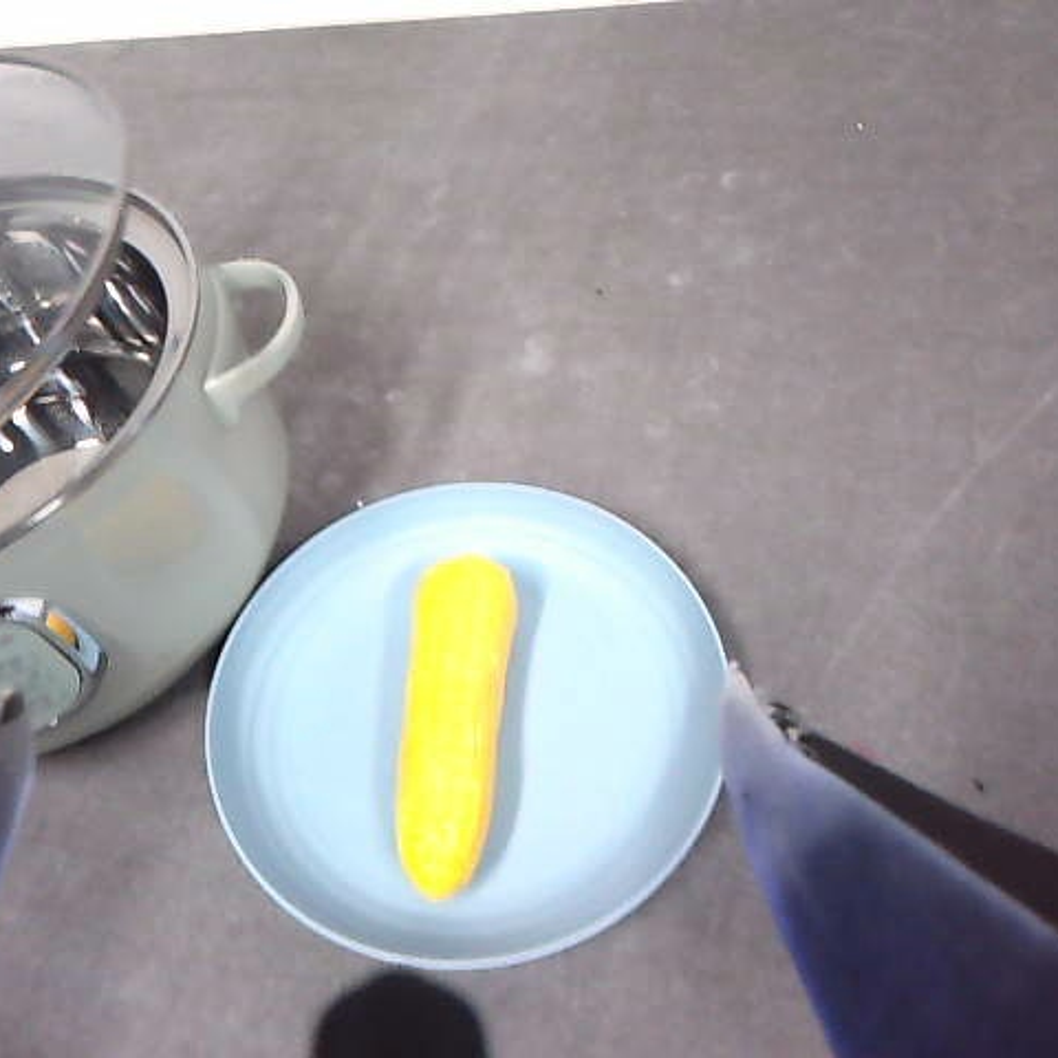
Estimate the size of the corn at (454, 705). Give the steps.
Actual size: about 13.3 cm
Edge pixels: (435, 900), (470, 554)
Apparent size = sqrt((470 - 435)^2 + (900 - 554)^2) = 348 px
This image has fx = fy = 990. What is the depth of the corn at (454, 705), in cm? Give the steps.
Distance from the camera = focal length * actual size / apparent size = 990 * 13.3 / 348 = 37.8 cm
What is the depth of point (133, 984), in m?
0.368
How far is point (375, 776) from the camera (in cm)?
39.2
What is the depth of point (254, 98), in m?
0.732
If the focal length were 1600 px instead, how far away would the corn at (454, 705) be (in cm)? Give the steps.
Distance from the camera = focal length * actual size / apparent size = 1600 * 13.3 / 348 = 61.1 cm
